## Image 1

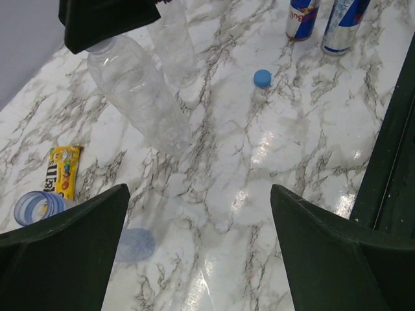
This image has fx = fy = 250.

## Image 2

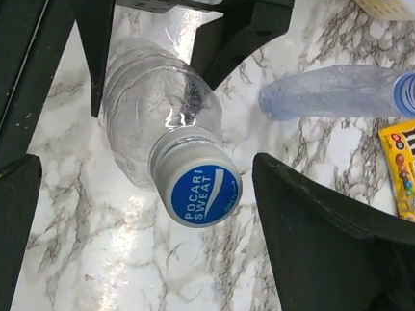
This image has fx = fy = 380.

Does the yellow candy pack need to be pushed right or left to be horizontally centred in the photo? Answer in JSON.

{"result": "left"}

